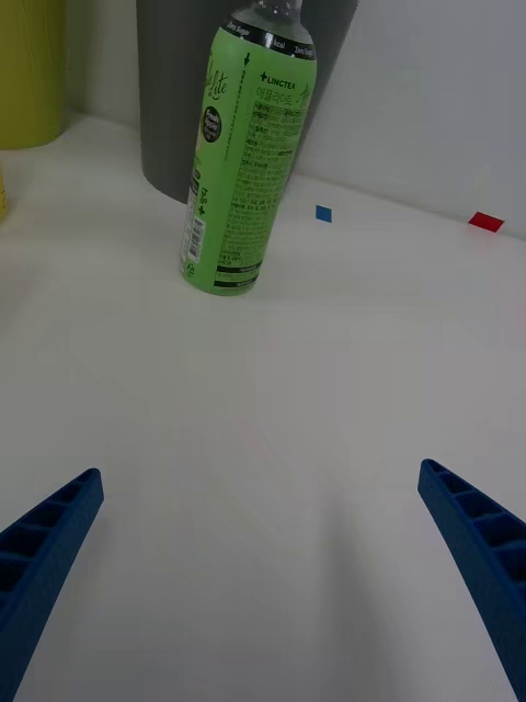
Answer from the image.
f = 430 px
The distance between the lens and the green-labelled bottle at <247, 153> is 25.4 cm.
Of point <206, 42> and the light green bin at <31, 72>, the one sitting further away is the light green bin at <31, 72>.
